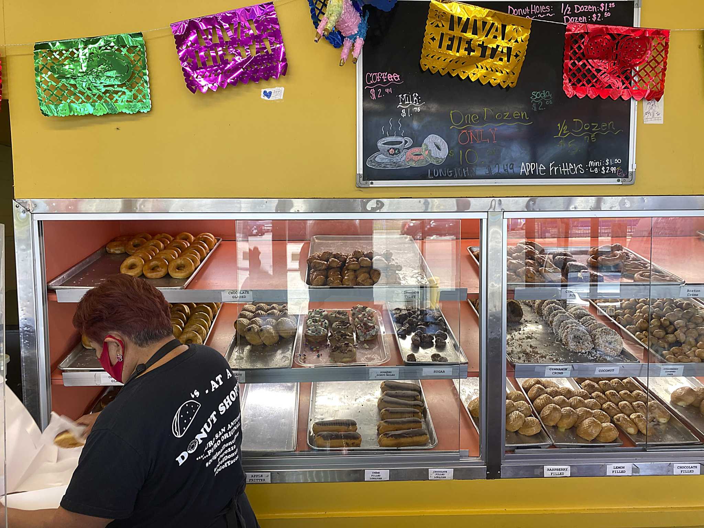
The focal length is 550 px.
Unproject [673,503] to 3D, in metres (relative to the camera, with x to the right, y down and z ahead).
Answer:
(1.60, 1.19, 2.73)

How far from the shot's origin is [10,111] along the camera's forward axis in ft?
8.05

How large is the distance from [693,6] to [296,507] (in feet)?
9.75

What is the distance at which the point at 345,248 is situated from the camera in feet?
8.80

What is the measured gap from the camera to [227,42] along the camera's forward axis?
7.81ft

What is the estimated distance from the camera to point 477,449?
2727mm

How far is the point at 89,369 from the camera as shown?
260cm

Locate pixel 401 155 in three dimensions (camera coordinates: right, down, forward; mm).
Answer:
(226, -494, 2494)

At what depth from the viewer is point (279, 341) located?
282 centimetres

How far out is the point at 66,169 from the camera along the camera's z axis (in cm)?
246

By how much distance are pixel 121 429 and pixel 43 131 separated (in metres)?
1.52

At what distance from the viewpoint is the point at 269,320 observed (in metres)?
2.81

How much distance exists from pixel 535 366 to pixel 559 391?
23.3 inches

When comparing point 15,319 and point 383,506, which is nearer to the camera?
point 383,506

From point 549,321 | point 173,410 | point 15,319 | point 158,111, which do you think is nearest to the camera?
point 173,410

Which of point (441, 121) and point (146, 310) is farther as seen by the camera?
point (441, 121)

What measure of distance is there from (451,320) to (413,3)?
59.0 inches

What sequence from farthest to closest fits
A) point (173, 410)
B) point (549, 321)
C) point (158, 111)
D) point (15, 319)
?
point (15, 319) > point (549, 321) > point (158, 111) > point (173, 410)

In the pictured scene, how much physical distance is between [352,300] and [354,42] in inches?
45.7

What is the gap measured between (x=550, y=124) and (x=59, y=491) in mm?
2475

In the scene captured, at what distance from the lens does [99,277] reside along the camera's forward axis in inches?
109

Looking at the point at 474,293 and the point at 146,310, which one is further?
the point at 474,293

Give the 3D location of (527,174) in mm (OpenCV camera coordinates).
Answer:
(809, -412, 2529)
